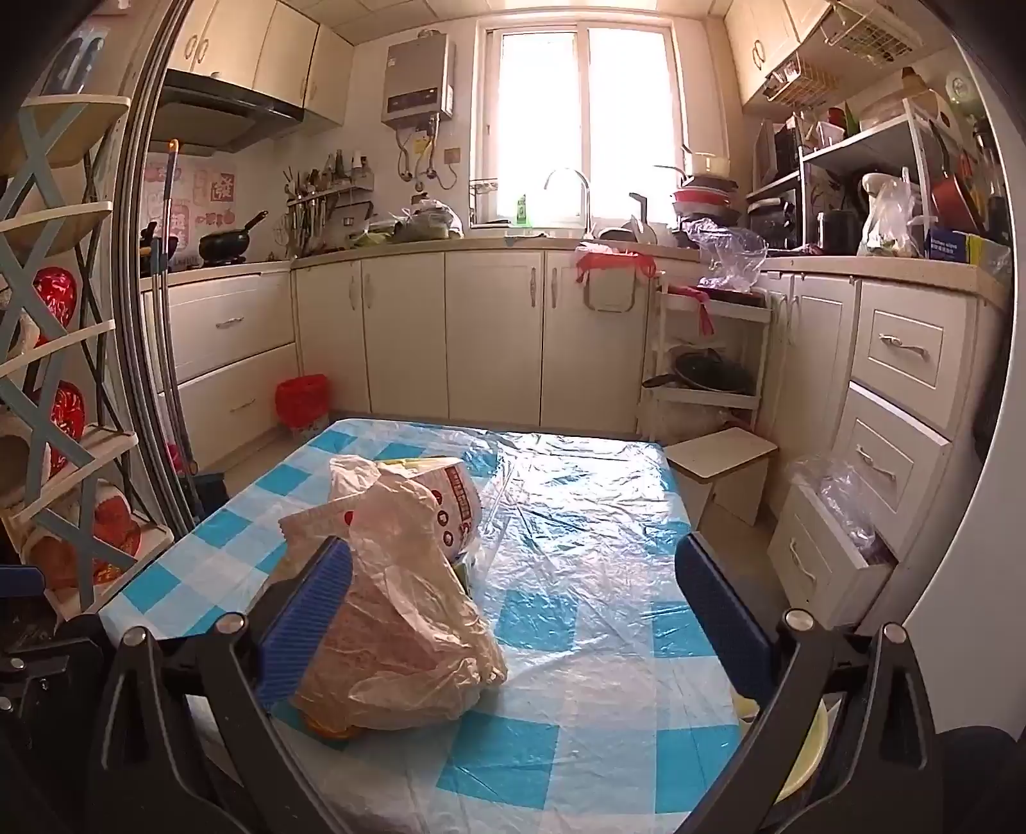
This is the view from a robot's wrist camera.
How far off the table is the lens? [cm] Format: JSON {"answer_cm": 22.1}
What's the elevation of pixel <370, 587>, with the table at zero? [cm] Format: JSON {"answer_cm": 7.3}
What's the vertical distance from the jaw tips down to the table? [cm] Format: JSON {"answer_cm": 13.9}
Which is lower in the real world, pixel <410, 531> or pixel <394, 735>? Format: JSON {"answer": "pixel <394, 735>"}
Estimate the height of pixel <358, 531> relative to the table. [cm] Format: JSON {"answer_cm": 9.3}
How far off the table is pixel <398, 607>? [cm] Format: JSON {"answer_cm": 6.5}
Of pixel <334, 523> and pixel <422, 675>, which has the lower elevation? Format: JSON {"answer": "pixel <422, 675>"}
